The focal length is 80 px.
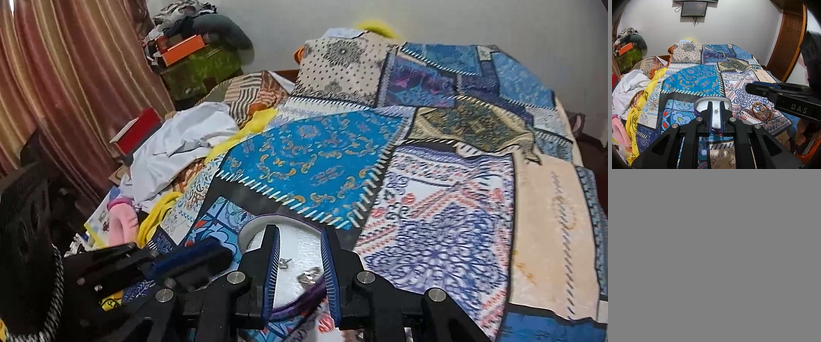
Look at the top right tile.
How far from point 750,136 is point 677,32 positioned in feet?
4.976

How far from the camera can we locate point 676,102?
205 millimetres

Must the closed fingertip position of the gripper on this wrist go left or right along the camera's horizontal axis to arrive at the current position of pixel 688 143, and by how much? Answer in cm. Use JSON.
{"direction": "left", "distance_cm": 2.1}

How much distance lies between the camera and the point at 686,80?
0.274 meters

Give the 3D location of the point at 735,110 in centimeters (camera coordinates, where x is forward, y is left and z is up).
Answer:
(22.5, -5.4, -7.8)

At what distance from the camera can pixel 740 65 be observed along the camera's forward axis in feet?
1.685

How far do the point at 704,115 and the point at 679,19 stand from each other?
148.1cm

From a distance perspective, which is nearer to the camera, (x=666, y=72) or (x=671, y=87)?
(x=671, y=87)

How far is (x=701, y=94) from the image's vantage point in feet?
0.842

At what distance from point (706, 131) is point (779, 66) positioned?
2.124 meters

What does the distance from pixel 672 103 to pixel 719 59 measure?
0.513 m

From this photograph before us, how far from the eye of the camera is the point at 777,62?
1.570 metres

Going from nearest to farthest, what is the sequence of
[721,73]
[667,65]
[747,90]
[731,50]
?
[747,90] < [721,73] < [667,65] < [731,50]

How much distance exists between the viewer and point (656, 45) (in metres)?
1.030

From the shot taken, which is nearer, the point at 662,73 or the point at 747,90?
the point at 747,90

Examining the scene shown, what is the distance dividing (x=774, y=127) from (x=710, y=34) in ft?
4.922

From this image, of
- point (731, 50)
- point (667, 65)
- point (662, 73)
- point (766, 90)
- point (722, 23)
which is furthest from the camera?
point (722, 23)

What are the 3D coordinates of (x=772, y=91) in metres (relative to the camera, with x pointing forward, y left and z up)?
(0.078, -0.065, -0.009)

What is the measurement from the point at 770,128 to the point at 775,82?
12.97 inches

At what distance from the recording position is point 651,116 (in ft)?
0.580

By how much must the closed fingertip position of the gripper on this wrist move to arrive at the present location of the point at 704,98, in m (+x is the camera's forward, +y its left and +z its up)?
(0.084, 0.033, -0.006)

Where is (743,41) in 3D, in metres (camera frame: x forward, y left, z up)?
(1.452, -0.556, 0.891)

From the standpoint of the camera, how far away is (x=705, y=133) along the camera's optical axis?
65mm

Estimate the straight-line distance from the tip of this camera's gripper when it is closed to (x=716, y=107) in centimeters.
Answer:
8.0

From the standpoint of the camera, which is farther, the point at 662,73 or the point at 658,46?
the point at 658,46

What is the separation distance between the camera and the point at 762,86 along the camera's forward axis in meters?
0.110

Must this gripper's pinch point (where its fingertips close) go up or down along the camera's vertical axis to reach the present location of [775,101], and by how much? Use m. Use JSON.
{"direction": "up", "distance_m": 0.017}
